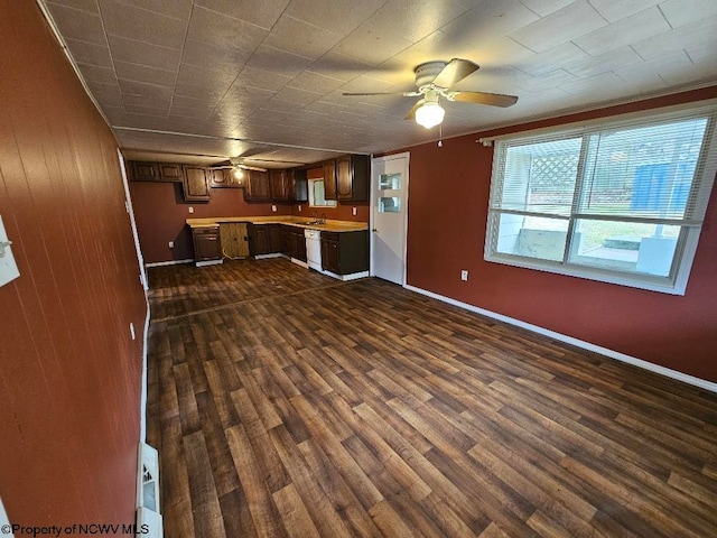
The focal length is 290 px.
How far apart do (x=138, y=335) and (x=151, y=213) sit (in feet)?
15.5

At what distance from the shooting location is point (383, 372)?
2508 mm

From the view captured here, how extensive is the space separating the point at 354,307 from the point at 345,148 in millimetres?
2460

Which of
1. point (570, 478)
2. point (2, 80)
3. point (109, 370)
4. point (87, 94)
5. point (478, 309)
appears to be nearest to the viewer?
point (2, 80)

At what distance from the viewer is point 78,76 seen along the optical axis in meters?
1.85

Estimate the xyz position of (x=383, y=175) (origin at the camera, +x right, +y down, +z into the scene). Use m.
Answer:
(0.43, -1.61, 5.01)

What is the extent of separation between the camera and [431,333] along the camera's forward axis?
10.6 feet

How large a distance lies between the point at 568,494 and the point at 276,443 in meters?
1.60

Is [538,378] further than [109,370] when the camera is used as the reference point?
Yes

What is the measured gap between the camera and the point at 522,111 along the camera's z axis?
273cm

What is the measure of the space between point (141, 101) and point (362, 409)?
9.81 ft

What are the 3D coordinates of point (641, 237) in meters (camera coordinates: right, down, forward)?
(2.42, -0.27, 2.49)

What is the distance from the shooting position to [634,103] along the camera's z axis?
236 centimetres

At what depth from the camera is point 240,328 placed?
3318mm

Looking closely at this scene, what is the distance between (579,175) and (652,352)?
1.67 m

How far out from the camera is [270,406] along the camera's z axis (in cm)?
210

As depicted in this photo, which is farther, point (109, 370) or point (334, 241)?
point (334, 241)

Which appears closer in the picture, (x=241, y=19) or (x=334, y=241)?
(x=241, y=19)

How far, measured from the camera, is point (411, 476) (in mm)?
1575

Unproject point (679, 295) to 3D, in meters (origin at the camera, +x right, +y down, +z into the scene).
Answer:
(2.56, 0.21, 2.32)

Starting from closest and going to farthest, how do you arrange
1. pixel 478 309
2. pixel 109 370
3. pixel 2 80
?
pixel 2 80 < pixel 109 370 < pixel 478 309

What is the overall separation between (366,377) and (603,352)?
2.27 m

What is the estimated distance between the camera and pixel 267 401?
2141mm
